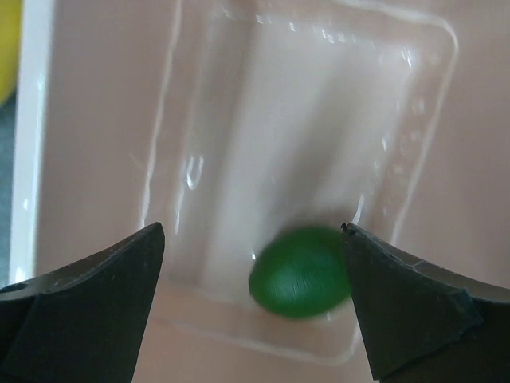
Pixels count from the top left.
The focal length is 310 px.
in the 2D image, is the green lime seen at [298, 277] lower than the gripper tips Yes.
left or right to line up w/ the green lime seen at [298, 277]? Right!
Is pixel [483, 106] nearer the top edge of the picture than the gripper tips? Yes.
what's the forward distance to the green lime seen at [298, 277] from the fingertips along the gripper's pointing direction 0.006 m ahead.
